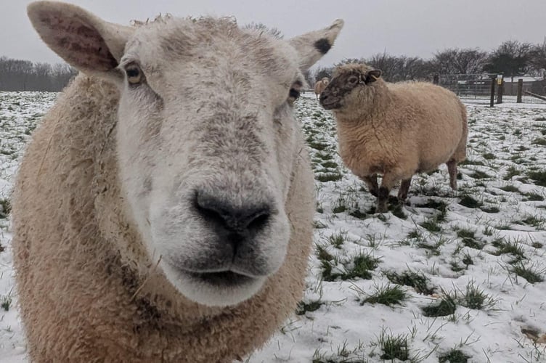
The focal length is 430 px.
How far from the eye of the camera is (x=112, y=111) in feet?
6.21

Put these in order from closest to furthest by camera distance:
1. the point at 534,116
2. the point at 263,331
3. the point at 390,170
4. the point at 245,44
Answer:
the point at 245,44 → the point at 263,331 → the point at 390,170 → the point at 534,116

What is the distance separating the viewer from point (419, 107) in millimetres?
6227

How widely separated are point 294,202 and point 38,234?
1217 millimetres

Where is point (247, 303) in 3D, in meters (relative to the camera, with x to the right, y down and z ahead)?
(-0.12, 0.57, 1.98)

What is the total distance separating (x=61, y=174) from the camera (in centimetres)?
189

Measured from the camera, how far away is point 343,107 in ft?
19.9

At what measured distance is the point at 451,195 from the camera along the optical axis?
20.6 feet

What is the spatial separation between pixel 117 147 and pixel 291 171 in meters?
0.80

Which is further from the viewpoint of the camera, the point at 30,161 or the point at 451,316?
the point at 451,316

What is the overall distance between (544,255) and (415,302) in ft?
5.64

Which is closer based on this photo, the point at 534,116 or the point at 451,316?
the point at 451,316

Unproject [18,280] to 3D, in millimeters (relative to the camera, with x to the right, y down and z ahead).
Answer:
(-1286, 501, 2160)

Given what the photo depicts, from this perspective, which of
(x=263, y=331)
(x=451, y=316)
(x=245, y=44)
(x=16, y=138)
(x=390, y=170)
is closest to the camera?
(x=245, y=44)

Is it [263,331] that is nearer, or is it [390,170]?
[263,331]

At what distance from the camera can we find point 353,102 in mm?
6012

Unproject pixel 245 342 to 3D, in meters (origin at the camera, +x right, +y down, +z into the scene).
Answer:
(-0.13, 0.77, 2.03)

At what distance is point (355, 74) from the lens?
6137 millimetres

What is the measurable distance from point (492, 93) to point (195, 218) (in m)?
24.0

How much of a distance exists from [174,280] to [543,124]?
48.4ft

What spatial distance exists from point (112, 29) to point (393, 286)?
2.74 metres

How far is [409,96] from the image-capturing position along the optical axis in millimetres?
6344

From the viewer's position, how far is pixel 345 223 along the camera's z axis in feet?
16.0
